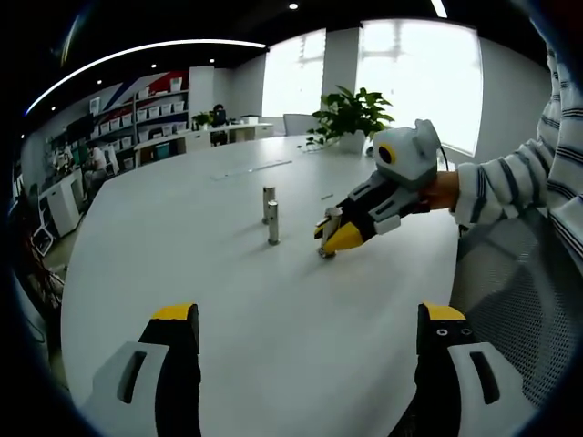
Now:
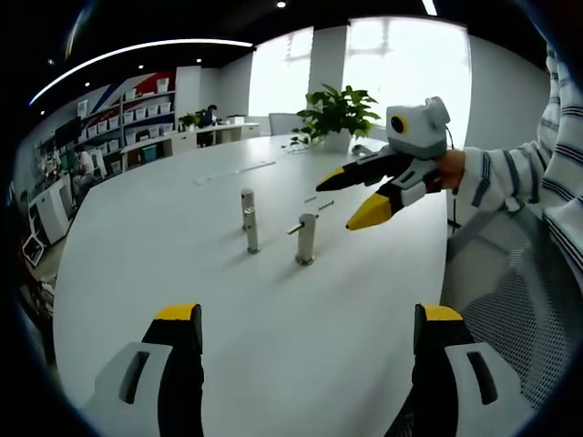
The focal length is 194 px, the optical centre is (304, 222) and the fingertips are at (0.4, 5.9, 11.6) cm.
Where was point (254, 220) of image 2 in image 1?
[276, 212]
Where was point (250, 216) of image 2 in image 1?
[273, 208]
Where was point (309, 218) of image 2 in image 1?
[334, 212]
